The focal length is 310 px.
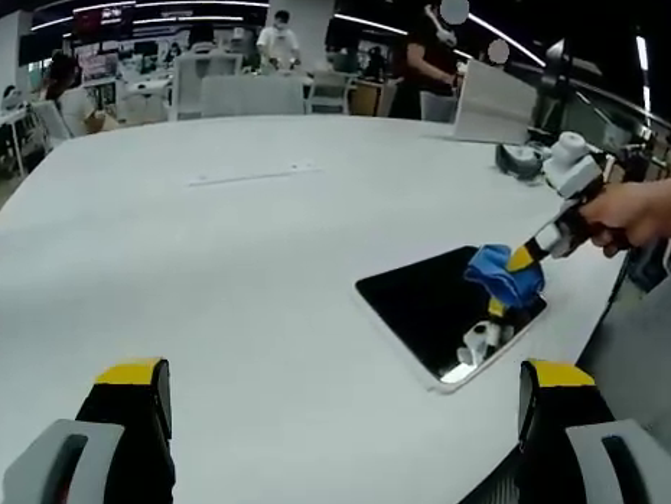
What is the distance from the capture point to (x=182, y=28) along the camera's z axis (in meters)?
3.482

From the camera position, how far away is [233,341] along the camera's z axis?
27.6cm

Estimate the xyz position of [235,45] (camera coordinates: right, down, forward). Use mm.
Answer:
(-1634, -3317, 3932)

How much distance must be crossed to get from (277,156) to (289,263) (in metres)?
0.437

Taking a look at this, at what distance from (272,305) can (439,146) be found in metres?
0.985

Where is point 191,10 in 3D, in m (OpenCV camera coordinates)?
(-2.359, -3.843, 3.349)

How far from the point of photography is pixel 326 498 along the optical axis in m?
0.165

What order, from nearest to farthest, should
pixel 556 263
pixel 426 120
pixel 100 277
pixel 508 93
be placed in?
pixel 100 277, pixel 556 263, pixel 508 93, pixel 426 120

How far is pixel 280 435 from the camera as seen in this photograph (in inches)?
8.09

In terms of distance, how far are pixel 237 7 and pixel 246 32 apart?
496mm

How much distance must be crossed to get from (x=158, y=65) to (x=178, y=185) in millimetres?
4872

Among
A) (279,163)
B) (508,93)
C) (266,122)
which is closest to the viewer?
(279,163)

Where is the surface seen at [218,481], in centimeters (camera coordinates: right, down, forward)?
(-8.5, 16.7, 16.3)

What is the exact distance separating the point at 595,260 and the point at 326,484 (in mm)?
687

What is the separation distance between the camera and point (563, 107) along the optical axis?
5.051ft

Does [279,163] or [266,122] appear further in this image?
[266,122]

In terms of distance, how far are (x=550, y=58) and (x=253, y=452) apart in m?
2.439

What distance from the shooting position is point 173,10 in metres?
3.231

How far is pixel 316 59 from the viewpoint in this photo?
13.125 ft

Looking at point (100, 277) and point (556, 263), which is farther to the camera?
point (556, 263)

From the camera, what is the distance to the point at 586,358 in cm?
27.6

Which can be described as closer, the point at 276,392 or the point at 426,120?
the point at 276,392

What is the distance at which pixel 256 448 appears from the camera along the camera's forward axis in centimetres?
19.3
